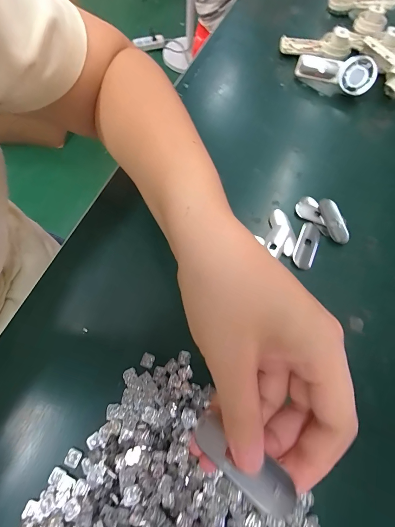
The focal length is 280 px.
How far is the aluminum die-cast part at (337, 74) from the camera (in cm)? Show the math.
Opposite edges: (294, 73), (377, 75)
True size ≈ 10.8 cm
Size in pixels = sqrt((377 - 294)^2 + (75 - 73)^2) = 83 px
Depth = focal length * true size / size in pixels = 280 * 10.8 / 83 = 36.4 cm
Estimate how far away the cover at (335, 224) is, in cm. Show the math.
Opposite edges: (325, 198), (343, 244)
True size ≈ 5.1 cm
Size in pixels = sqrt((343 - 325)^2 + (244 - 198)^2) = 49 px
Depth = focal length * true size / size in pixels = 280 * 5.1 / 49 = 29.1 cm
